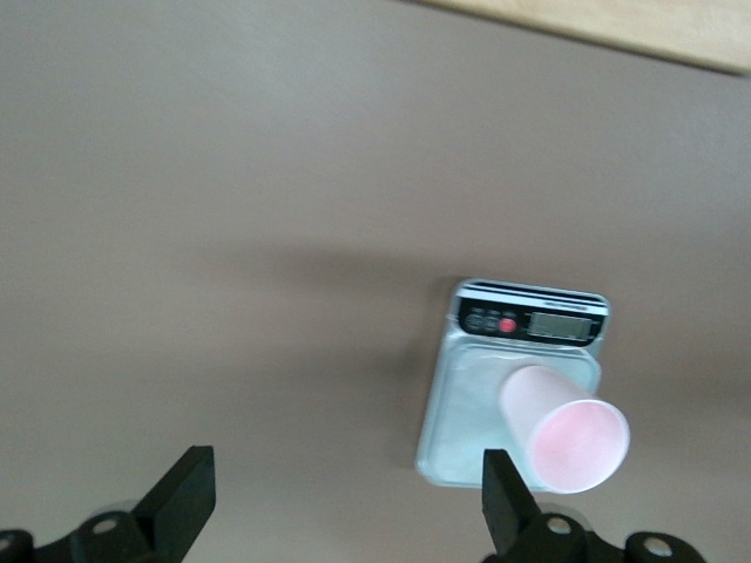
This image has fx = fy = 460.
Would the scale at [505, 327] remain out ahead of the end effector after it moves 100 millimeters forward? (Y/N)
Y
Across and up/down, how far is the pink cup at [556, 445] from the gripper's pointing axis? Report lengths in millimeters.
Right 141 millimeters; down 69 millimeters
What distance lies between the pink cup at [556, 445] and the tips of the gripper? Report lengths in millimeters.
Around 226 millimeters
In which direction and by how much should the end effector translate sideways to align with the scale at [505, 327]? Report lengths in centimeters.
Right 12.0 centimeters
